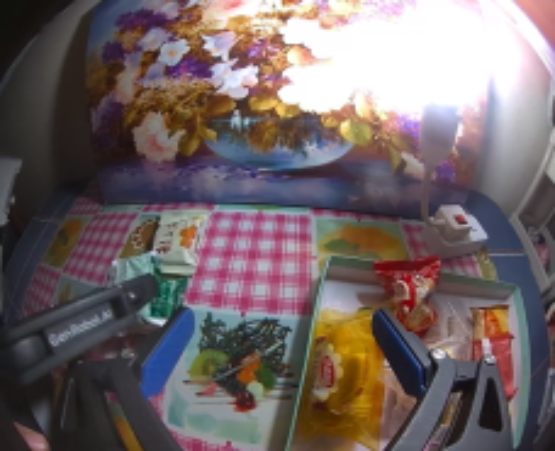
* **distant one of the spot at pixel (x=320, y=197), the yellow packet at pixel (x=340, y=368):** spot at pixel (x=320, y=197)
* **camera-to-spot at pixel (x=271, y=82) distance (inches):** 7.0
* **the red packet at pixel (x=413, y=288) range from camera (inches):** 5.6
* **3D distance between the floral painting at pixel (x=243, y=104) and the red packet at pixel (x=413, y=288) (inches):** 9.6
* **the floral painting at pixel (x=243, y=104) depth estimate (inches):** 7.7
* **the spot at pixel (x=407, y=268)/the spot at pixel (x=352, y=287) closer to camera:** spot at pixel (x=407, y=268)
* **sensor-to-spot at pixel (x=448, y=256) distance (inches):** 8.4
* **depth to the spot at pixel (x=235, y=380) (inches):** 5.8
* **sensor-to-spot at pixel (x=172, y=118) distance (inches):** 8.1
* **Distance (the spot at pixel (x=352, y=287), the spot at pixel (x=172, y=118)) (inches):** 11.1
